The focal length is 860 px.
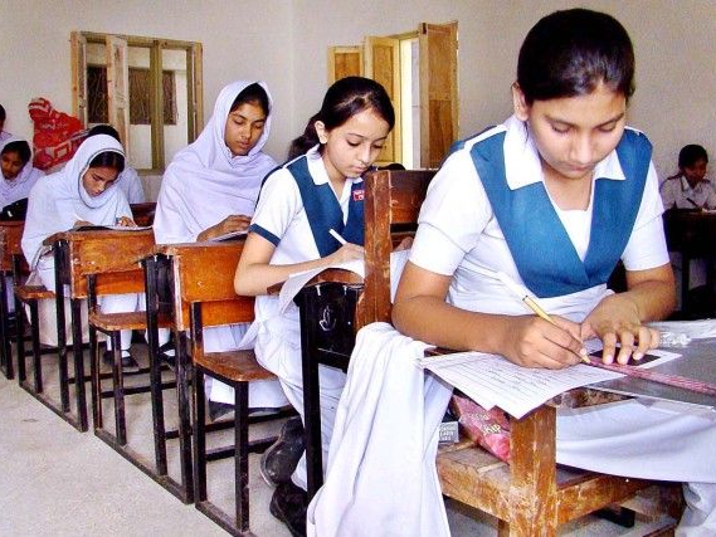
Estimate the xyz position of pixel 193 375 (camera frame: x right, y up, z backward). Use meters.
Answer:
(-0.46, -0.30, -2.43)

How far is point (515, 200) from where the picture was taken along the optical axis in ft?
4.41

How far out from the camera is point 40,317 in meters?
4.34

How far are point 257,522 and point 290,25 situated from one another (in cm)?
843

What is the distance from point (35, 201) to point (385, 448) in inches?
137

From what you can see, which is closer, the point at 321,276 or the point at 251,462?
the point at 321,276

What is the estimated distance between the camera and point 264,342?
2.23 meters

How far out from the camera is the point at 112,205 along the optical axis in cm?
461

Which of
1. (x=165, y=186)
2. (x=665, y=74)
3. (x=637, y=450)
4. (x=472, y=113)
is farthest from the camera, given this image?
(x=472, y=113)

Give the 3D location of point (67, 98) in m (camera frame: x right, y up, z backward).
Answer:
(-2.83, 1.65, -8.39)

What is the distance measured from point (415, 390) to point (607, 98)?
50cm

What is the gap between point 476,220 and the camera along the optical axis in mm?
1363

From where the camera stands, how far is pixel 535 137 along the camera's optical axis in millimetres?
1303

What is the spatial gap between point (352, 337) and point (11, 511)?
136cm

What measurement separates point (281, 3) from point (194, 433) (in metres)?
8.27

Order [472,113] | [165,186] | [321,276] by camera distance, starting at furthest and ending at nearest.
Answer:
[472,113] > [165,186] > [321,276]

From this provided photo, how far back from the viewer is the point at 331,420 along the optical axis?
6.57 ft

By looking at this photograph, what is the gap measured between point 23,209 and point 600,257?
434 cm

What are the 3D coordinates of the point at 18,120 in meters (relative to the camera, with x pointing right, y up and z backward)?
(-3.23, 1.41, -8.19)

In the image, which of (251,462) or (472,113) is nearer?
(251,462)

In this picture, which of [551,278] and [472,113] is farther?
[472,113]

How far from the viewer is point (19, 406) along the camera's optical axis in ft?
12.0

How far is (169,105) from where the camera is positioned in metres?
9.91
